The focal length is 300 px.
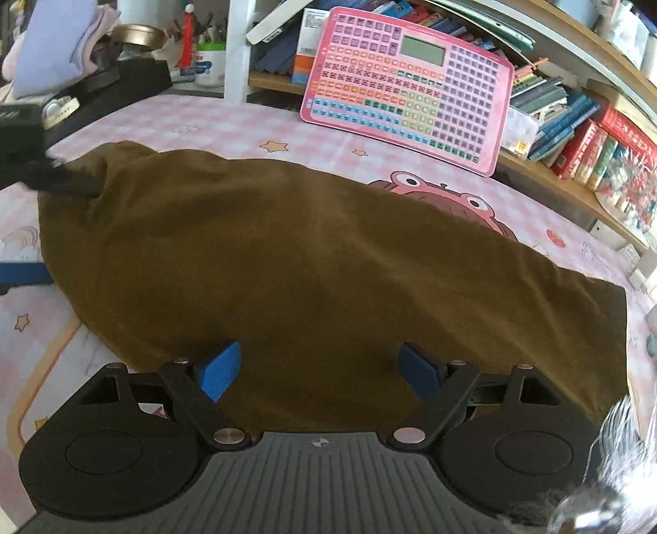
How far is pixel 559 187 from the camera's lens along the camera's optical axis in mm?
398

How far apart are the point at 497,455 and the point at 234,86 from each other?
1.921 feet

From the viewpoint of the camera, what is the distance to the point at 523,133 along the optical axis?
0.396m

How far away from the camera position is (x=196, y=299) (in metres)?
0.142

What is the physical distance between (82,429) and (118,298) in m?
0.103

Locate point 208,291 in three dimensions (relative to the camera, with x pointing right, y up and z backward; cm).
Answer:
(-5.6, -0.9, -15.0)

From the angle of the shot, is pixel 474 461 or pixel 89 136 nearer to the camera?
pixel 474 461

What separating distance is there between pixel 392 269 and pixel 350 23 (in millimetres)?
423

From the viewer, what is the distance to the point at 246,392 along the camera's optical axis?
0.122 meters

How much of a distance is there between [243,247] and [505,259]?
0.205 meters

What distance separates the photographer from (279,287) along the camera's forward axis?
0.161 m

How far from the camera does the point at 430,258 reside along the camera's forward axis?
0.204 meters

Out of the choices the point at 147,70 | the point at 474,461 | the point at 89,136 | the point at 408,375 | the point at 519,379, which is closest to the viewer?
the point at 474,461

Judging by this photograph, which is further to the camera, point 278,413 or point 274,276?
point 274,276

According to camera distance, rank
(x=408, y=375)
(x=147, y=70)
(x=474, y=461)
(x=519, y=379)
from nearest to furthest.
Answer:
1. (x=474, y=461)
2. (x=519, y=379)
3. (x=408, y=375)
4. (x=147, y=70)

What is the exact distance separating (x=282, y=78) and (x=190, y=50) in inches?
8.18

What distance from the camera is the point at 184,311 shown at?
0.135 metres

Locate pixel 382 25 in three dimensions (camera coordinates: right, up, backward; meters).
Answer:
(0.100, 0.386, -0.352)

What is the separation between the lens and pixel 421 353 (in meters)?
0.113

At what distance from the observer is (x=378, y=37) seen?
0.361 m

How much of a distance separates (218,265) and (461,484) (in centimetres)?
15.0

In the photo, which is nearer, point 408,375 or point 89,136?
point 408,375

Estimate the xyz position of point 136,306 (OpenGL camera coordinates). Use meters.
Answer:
(-0.090, -0.016, -0.132)
